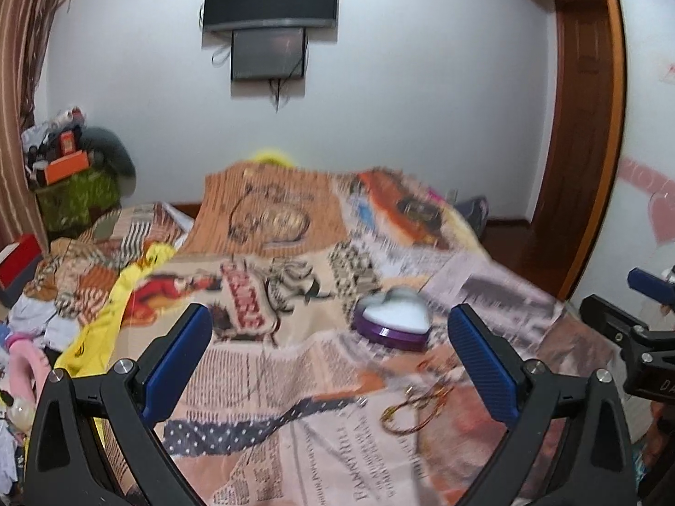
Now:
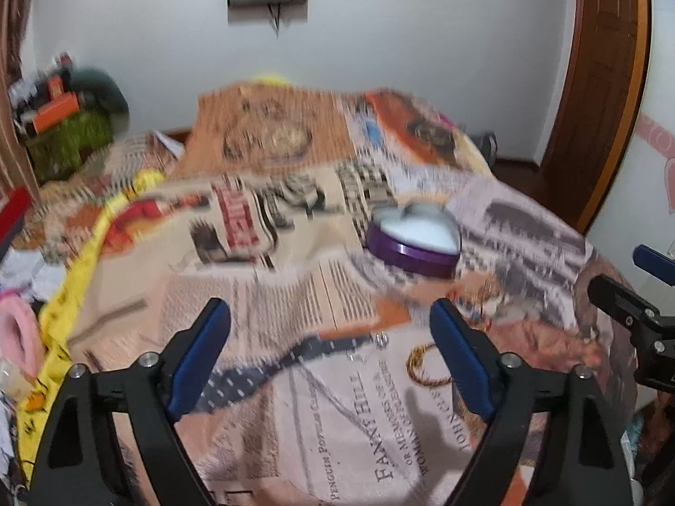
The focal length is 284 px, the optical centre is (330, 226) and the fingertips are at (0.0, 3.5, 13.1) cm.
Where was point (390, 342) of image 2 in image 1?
[369, 403]
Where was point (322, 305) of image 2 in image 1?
[316, 374]
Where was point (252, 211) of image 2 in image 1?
[257, 294]
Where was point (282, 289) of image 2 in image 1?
[285, 362]
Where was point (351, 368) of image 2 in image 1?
[338, 421]
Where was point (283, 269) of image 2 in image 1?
[285, 346]
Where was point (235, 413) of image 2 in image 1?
[248, 454]
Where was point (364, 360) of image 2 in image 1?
[348, 415]
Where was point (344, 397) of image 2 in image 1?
[332, 442]
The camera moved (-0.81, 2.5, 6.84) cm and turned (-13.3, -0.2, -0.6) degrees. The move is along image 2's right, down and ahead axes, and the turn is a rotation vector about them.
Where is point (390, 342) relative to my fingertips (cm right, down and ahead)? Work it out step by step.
Same point in image 1: (369, 403)
Lens distortion: noticeable, but triangulation still works here
Corrected for the turn = (369, 403) rotated by (13.3, 0.2, 0.6) degrees = (365, 322)
Disparity in x = 365 - 390 = -25 px
Pixels from centre = 365 - 330 = 35 px
Depth = (focal length × move right - pixels from centre × move ahead) / disparity = (284 × (-0.81) - 35 × 6.84) / (-25) = (-230.04 - 239.4) / (-25) = -469.44 / (-25) = 18.8 cm
Right of the camera ≈ 4.4 cm
Down from the camera ≈ 8.3 cm
From the fingertips = (right, down, depth) - fingertips = (4.4, 8.3, 18.8) - (0.0, 3.5, 13.1) = (4.4, 4.8, 5.7) cm
Is that point where the fingertips would close? no
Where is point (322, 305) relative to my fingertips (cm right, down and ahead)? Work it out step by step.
Same point in image 1: (316, 374)
Lens distortion: too large to triangulate
Depth by eye ≈ 22.0 cm
Right of the camera ≈ -0.6 cm
Down from the camera ≈ 6.3 cm
From the fingertips = (right, down, depth) - fingertips = (-0.6, 6.3, 22.0) - (0.0, 3.5, 13.1) = (-0.6, 2.8, 8.9) cm
Is that point where the fingertips would close? no
